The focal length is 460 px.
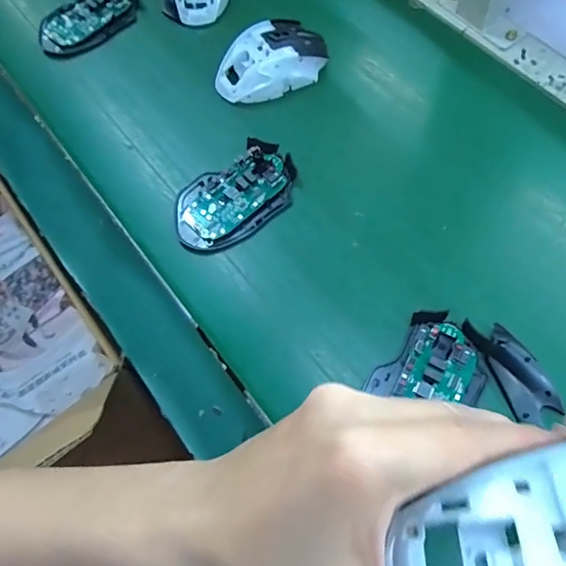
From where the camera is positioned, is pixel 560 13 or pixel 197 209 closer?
pixel 197 209

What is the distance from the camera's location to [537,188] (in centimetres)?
40.4

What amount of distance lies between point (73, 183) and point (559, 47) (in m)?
0.499

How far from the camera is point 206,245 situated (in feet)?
1.266

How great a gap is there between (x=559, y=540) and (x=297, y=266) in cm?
28.3

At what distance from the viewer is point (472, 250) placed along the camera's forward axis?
15.46 inches

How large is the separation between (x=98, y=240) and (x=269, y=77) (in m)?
0.218

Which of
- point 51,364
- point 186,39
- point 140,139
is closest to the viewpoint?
point 140,139

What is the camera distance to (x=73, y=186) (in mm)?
424

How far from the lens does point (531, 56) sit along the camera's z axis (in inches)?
17.78

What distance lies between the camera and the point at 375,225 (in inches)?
15.60

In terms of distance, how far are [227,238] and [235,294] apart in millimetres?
49

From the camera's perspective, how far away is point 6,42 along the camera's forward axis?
1.688 feet

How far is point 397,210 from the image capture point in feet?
1.324

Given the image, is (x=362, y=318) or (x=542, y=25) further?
(x=542, y=25)

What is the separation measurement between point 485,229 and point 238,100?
0.263 meters

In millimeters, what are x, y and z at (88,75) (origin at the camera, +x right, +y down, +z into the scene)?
(-196, -212, 483)

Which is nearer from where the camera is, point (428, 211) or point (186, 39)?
point (428, 211)

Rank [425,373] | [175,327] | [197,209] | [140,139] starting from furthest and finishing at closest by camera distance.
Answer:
[140,139] → [197,209] → [175,327] → [425,373]

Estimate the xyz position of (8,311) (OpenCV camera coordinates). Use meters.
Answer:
(-0.361, 0.036, 0.644)

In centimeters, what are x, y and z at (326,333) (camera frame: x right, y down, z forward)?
(3.6, 4.0, 36.9)

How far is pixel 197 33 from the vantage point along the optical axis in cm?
49.0

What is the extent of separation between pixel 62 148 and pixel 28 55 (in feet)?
0.452
